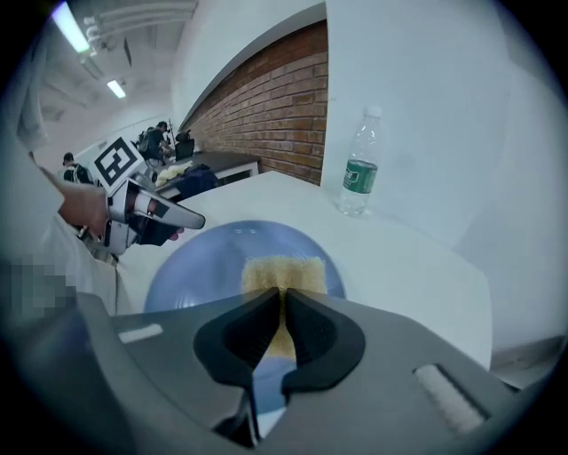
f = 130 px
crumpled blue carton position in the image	not in frame
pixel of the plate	[200, 267]
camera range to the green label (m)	0.229
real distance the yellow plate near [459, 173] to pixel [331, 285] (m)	not in the image
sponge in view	yes
